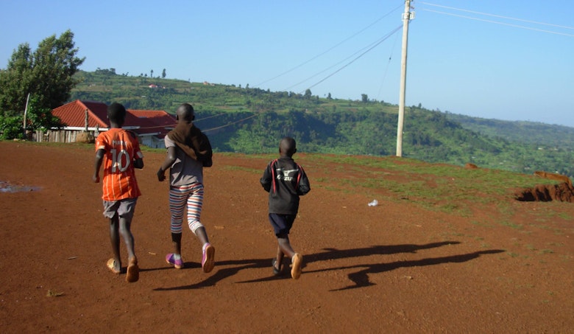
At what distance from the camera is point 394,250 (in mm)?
7508

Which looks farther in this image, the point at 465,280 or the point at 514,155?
the point at 514,155

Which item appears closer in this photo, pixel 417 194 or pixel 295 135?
pixel 417 194

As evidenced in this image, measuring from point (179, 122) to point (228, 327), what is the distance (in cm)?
232

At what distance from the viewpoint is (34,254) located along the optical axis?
235 inches

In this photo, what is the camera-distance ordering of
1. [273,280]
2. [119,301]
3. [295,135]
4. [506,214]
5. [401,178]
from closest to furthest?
[119,301], [273,280], [506,214], [401,178], [295,135]

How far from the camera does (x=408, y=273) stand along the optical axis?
645cm

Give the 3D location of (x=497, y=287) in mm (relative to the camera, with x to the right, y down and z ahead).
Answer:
(2510, 1442, 6172)

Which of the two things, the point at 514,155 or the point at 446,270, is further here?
the point at 514,155

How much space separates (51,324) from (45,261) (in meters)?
1.69

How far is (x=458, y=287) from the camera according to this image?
19.9 feet

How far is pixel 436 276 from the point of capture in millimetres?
6406

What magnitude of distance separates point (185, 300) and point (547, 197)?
1282 cm

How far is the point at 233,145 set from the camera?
60.9m

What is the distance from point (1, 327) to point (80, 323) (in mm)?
586

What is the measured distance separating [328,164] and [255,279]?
1268cm

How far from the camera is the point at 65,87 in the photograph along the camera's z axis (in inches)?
1519

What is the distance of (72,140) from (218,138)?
40.5m

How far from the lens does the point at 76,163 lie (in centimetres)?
1354

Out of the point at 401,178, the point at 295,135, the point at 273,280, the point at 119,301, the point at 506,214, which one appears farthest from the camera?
the point at 295,135

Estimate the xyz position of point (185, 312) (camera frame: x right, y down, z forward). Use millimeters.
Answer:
(-916, 1319, 4676)

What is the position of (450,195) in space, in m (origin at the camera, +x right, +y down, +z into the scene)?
(3.99, 0.70, 12.58)

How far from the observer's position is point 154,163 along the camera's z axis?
15.0 meters
